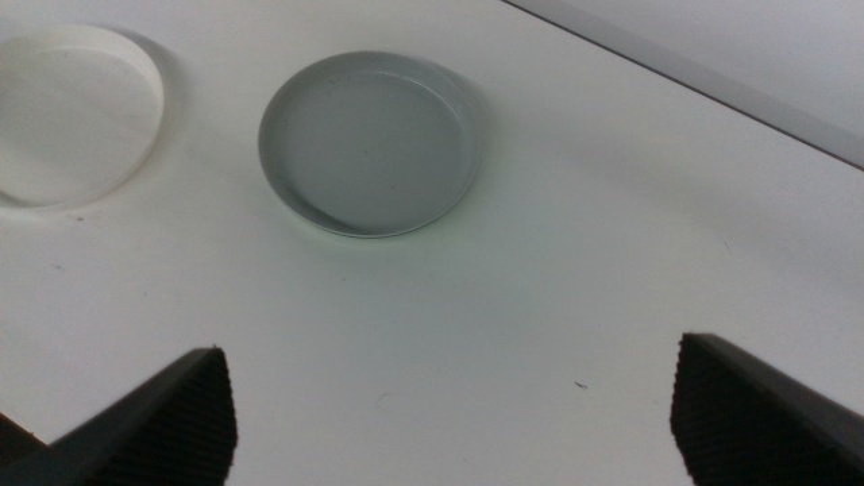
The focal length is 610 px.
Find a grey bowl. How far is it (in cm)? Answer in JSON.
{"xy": [371, 141], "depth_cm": 52.4}
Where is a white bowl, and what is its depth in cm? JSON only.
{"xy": [68, 114], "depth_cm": 51.6}
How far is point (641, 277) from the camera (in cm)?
49.6
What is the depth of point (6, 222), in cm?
47.7
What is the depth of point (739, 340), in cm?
48.0
